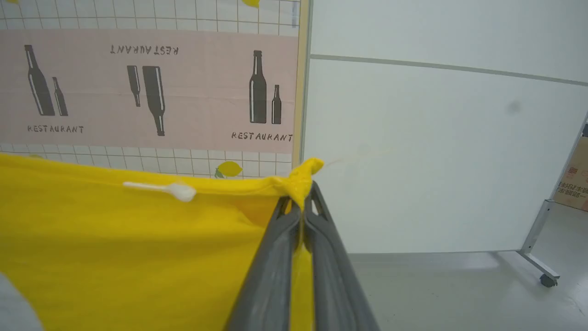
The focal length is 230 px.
(1) what is distance of the plain white partition at x=436, y=151 to the camera
Use millimetres.
Solution: 862 millimeters
(2) Give the depth of pixel x=191, y=38 relative to the camera. Use millimetres.
Solution: 551 millimeters
(3) Along the viewing direction, how far away is pixel x=254, y=110, in millimetres?
Solution: 621 millimeters
(4) Distance between pixel x=254, y=110 and the plain white partition at x=436, y=151 please
Use millimetres.
Solution: 708 millimeters
(5) What's the range from the camera to pixel x=539, y=65, in millimetres?
Solution: 760 millimeters
(6) Please tell me the depth of pixel x=454, y=316 as seen from the camera. Use millimetres.
Solution: 840 millimeters
